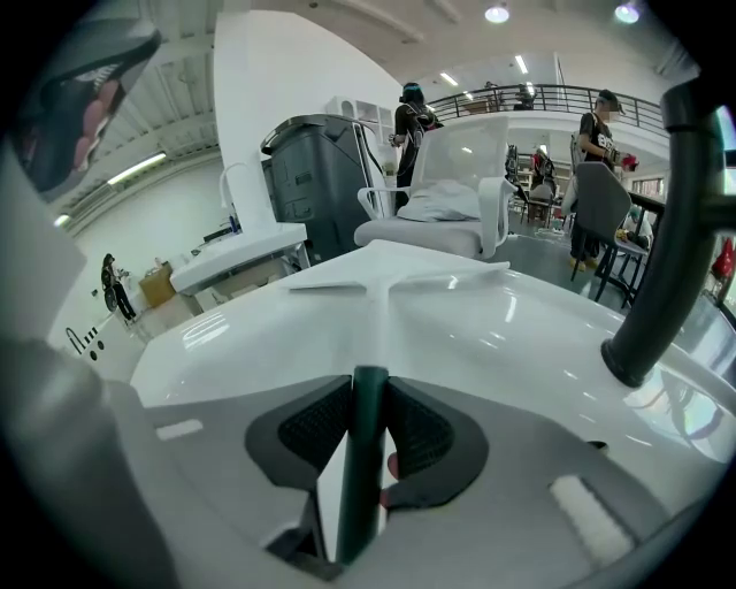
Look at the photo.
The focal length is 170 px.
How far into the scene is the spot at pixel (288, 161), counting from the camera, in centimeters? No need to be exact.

Maybe 79 centimeters.

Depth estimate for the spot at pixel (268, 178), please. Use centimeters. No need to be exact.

About 97 centimeters from the camera.

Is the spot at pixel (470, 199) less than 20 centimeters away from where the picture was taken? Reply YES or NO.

NO

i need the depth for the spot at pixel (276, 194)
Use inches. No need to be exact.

Roughly 39 inches.

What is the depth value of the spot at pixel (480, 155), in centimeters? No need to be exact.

The depth is 51 centimeters.

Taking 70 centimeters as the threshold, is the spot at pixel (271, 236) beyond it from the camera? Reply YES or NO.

NO

